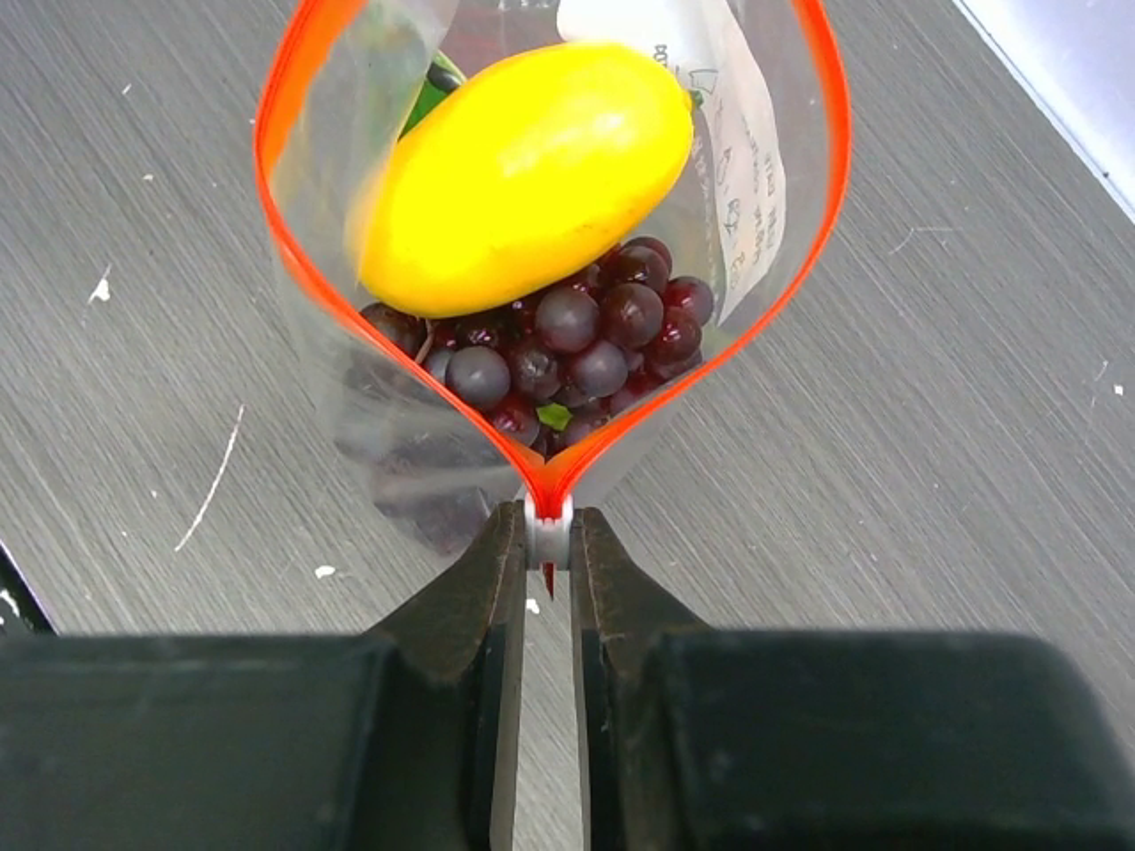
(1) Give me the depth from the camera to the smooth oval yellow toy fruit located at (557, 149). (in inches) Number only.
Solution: 6.9
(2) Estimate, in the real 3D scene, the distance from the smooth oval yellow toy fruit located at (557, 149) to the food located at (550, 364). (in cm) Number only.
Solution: 6.8
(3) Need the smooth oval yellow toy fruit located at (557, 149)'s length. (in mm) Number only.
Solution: 99
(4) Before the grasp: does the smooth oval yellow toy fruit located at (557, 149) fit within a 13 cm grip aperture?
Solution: Yes.
